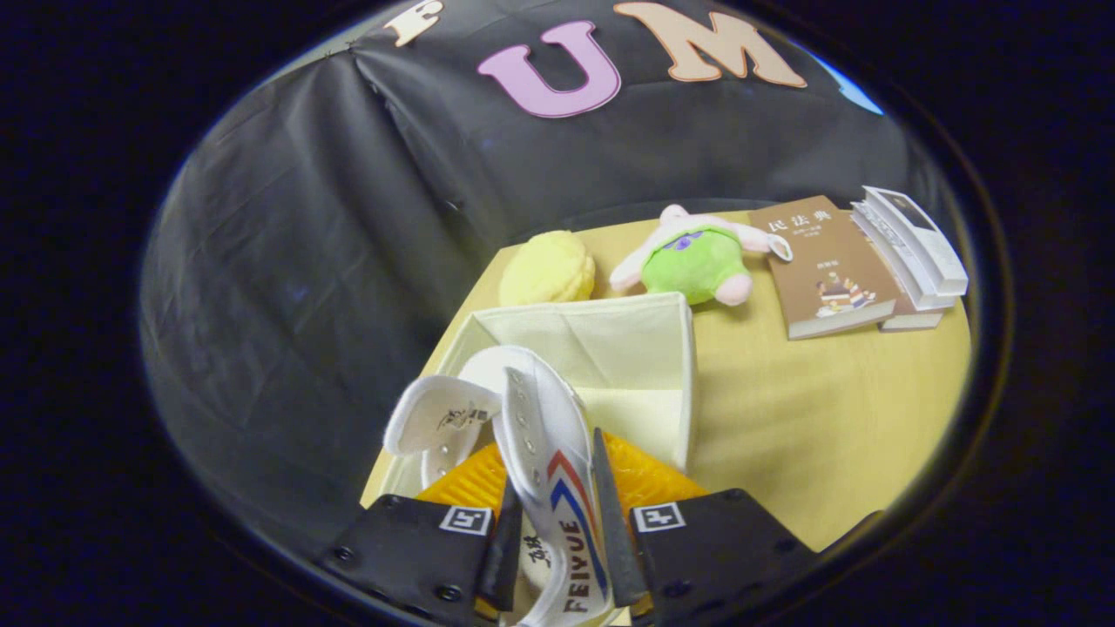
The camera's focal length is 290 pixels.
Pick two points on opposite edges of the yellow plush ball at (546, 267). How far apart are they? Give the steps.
Actual size ~ 14.7 cm
Opposite edges: (502, 270), (595, 264)
Size in the image = sqrt((595 - 502)**2 + (270 - 264)**2) = 93 px
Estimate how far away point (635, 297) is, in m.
0.192
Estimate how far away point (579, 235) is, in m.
0.611
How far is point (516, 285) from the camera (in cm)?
41.4
